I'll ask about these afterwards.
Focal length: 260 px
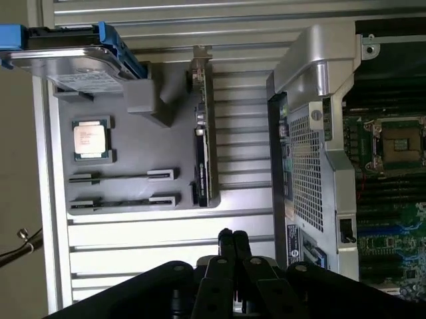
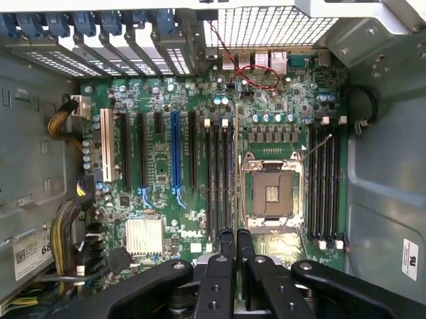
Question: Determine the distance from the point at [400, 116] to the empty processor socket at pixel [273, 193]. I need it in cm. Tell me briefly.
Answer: About 15.2 centimetres.

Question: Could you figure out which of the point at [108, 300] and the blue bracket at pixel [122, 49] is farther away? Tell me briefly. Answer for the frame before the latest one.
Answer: The blue bracket at pixel [122, 49].

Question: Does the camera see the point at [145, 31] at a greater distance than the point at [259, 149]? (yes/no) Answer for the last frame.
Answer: No.

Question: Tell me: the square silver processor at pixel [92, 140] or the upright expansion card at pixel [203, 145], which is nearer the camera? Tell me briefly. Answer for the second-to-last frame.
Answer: That's the upright expansion card.

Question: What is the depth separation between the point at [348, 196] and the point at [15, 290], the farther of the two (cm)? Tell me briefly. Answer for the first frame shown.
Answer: The point at [15, 290] is farther by 102.0 centimetres.

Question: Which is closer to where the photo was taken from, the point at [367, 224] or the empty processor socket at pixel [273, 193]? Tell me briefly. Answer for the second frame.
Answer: That would be the point at [367, 224].

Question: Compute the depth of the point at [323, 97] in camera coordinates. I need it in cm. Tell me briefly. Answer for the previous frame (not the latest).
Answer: 22.1 centimetres.

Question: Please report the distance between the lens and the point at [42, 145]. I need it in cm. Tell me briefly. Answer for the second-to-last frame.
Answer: It's 37.4 centimetres away.

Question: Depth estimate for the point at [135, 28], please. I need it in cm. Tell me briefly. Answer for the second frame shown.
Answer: I'd say 20.3 centimetres.

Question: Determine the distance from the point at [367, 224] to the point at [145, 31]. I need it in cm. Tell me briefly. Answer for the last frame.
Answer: Straight line: 28.4 centimetres.

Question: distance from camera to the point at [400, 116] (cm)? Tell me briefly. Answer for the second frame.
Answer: Looks like 22.2 centimetres.

